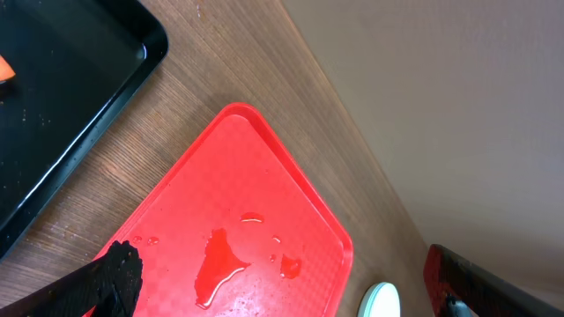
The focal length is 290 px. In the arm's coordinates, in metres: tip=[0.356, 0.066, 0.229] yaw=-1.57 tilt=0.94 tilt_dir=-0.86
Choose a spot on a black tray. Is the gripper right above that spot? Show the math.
Black tray: at (85, 47)
Going straight down, the gripper lands at: (91, 210)
Error right in the picture ~ -0.016 m
Error up in the picture ~ 0.152 m
Picture right, in the arm's axes = (cos(yaw), sin(yaw)) = (cos(-1.57), sin(-1.57)) = (0.001, -1.000)
Picture up, in the arm's axes = (-sin(yaw), cos(yaw)) = (1.000, 0.001)
Move = error right * picture right + error up * picture up = -0.016 * (0.001, -1.000) + 0.152 * (1.000, 0.001) = (0.152, 0.016) m
New position = tip + move = (0.356, 0.066) + (0.152, 0.016) = (0.508, 0.082) m
Length of the move = sqrt(0.152**2 + 0.016**2) = 0.153 m
Lined up (within 0.02 m)? 0.153 >= 0.02, so no
